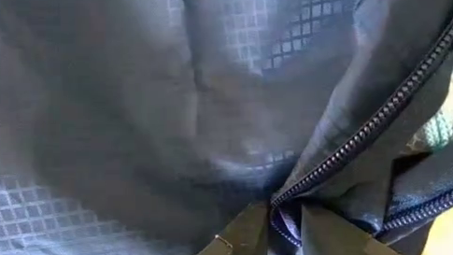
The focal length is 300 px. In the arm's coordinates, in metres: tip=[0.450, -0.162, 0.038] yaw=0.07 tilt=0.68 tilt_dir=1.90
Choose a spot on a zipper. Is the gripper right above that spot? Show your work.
Zipper: at (277, 224)
Where the gripper would land: (285, 209)
Gap right in the picture ≈ -0.001 m
Gap up in the picture ≈ -0.006 m
Picture right, in the arm's axes = (cos(yaw), sin(yaw)) = (cos(0.07), sin(0.07)) = (0.998, 0.070)
Picture up, in the arm's axes = (-sin(yaw), cos(yaw)) = (-0.070, 0.998)
Move = gap right × picture right + gap up × picture up = -0.001 × (0.998, 0.070) + (-0.006) × (-0.070, 0.998) = (-0.001, -0.006) m
New position = tip + move = (0.450, -0.162) + (-0.001, -0.006) = (0.449, -0.168) m
Distance to move = √((-0.001)² + (-0.006)²) = 0.006 m
Lined up (within 0.02 m)? 0.006 < 0.02, so yes
